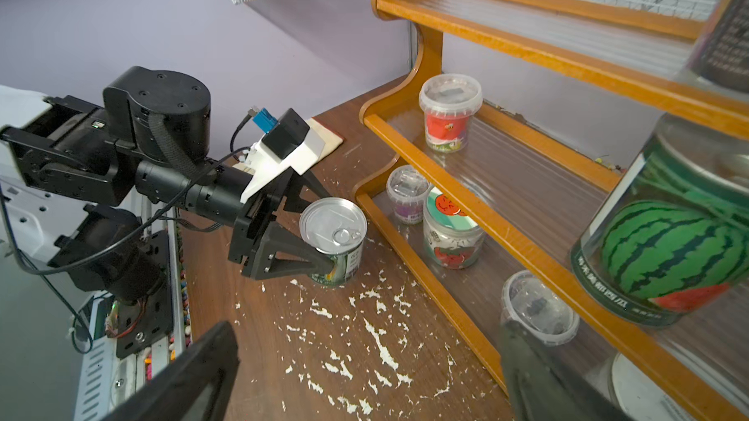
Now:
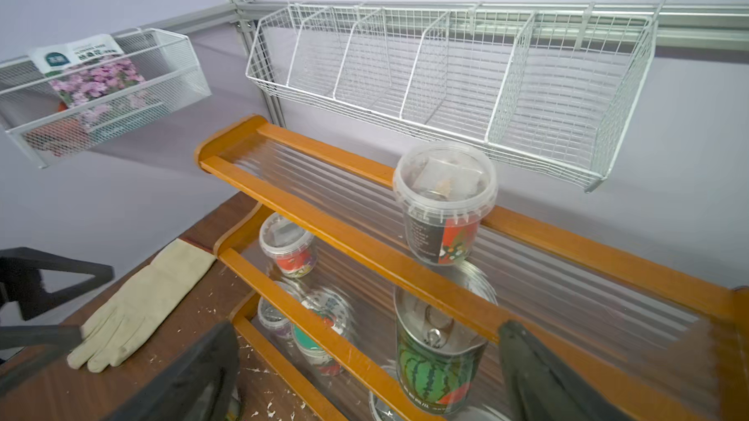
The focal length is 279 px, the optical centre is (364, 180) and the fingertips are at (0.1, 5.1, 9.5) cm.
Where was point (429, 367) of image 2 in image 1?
[698, 233]
